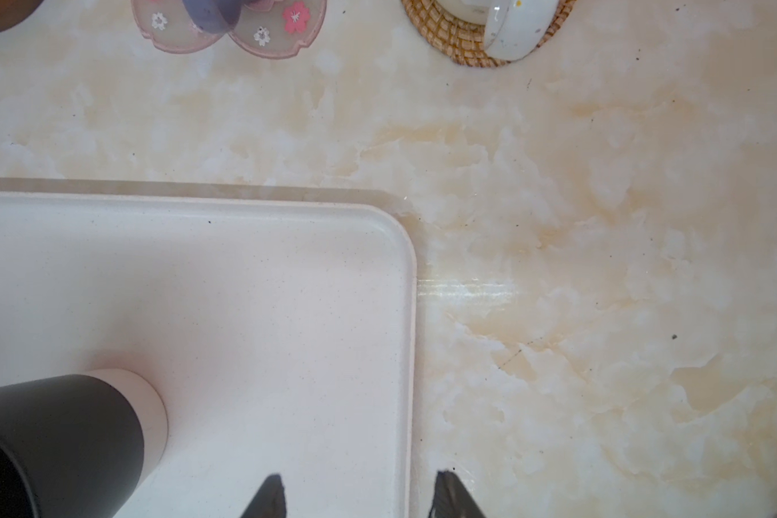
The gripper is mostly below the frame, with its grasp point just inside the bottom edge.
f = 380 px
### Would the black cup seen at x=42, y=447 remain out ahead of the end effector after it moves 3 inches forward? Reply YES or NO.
NO

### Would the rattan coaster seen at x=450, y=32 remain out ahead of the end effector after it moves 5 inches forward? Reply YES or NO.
YES

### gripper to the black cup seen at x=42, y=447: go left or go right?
left

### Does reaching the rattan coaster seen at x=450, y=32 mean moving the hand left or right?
right

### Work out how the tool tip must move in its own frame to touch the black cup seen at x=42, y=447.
4.5 inches to the left, 0.9 inches down and 1.4 inches forward

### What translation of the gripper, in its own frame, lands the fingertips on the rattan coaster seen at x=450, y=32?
2.1 inches to the right, 4.3 inches up and 7.9 inches forward

